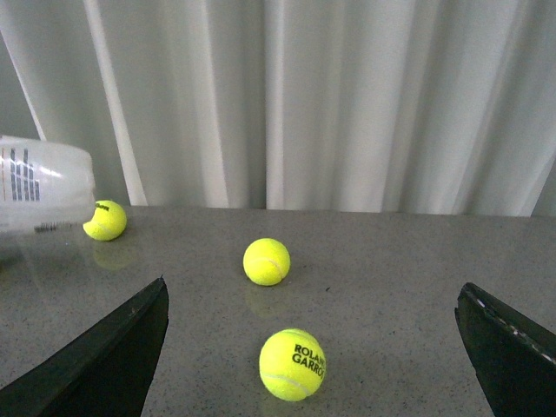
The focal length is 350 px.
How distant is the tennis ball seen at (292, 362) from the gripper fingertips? 25.4 cm
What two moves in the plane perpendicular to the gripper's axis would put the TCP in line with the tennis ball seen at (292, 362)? 0.5 cm to the right, 21.5 cm down
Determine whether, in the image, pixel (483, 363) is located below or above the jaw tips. below
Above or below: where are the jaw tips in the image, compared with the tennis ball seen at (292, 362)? above
